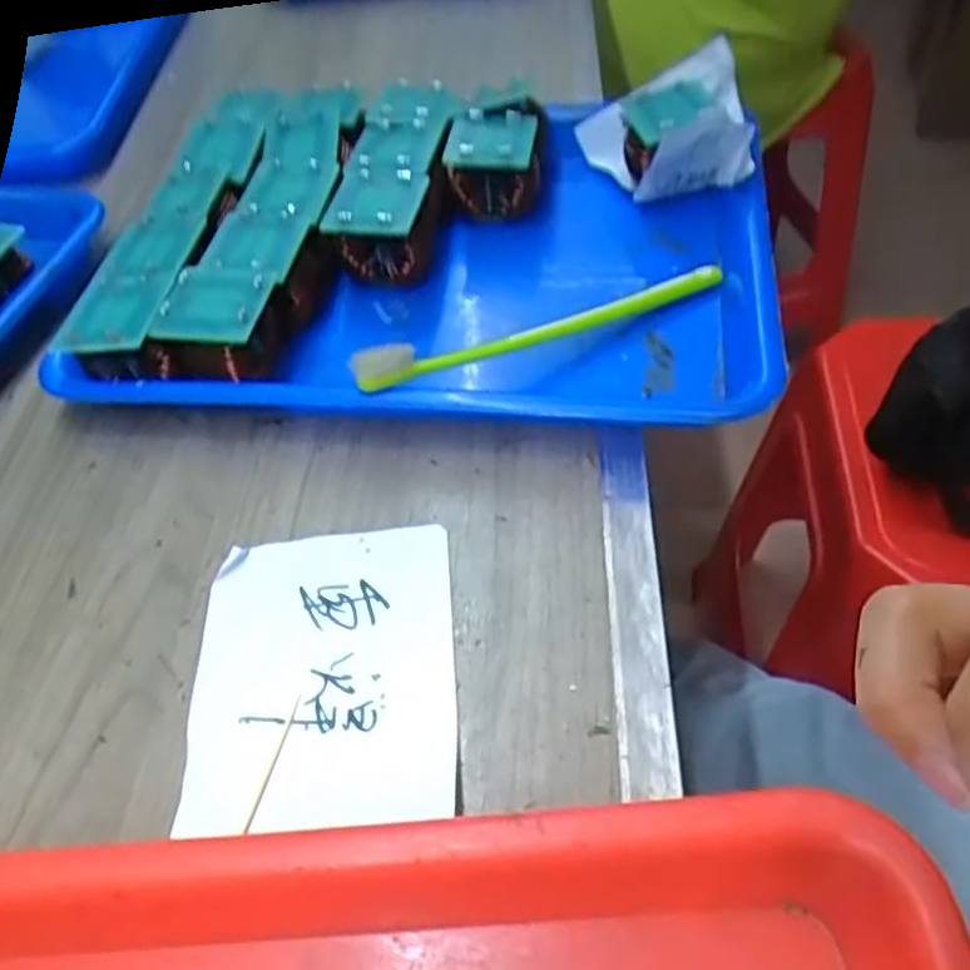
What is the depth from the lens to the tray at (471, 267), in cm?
42.5
